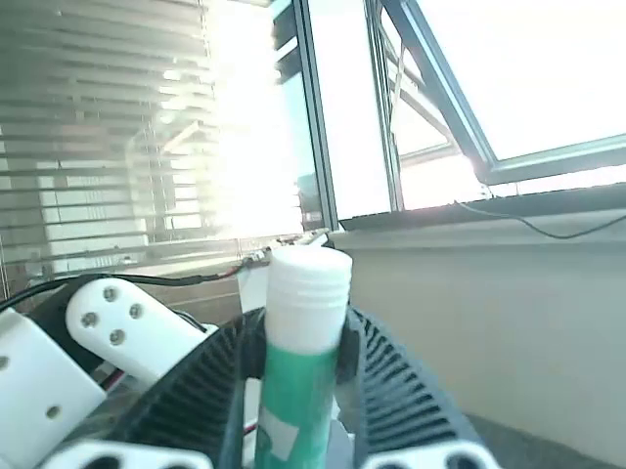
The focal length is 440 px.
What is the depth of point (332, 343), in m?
0.12
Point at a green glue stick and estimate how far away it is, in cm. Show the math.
Pixel: (309, 276)
Opposite edges: (266, 356), (337, 361)
Apparent size = sqrt((337 - 266)^2 + (361 - 356)^2) = 71 px
True size ≈ 1.9 cm
Depth = focal length * true size / apparent size = 440 * 1.9 / 71 = 11.8 cm
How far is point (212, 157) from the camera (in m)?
0.69
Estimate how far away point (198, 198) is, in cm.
67.2
